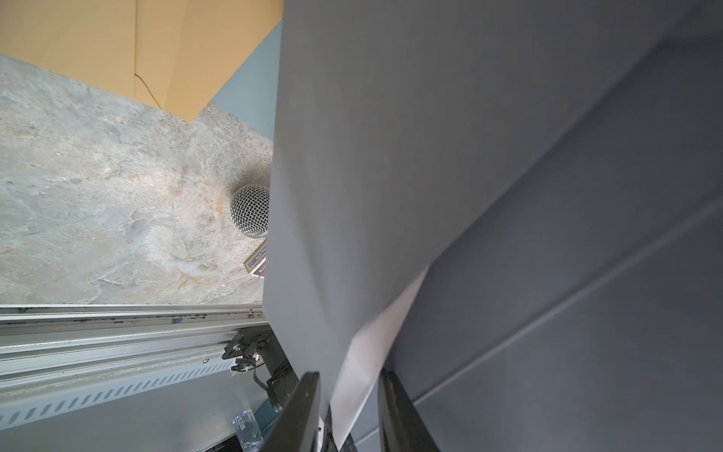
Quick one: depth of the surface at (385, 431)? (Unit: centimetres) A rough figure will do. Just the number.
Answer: 7
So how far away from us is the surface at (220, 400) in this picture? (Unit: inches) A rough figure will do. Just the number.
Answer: 23
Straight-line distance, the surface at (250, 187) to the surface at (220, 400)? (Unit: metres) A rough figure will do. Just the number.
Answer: 0.55
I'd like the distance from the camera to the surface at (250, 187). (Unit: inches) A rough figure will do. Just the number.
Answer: 10
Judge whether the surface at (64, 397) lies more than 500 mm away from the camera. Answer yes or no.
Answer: no
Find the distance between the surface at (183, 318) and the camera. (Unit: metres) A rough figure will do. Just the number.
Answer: 0.35
